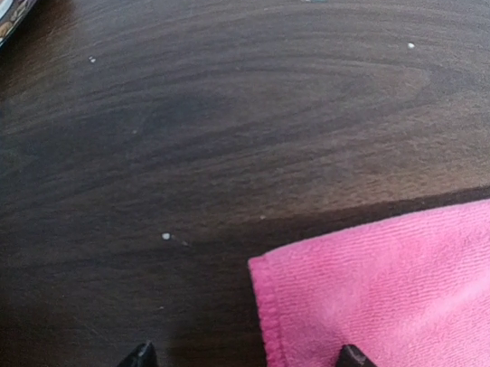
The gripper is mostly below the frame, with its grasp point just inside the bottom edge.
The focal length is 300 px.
Operator: what move, relative to the hand itself, reaches the pink towel at (420, 288)
[mm] Digits only. Positive means left and down and forward.
Robot: [-61, -23, +8]
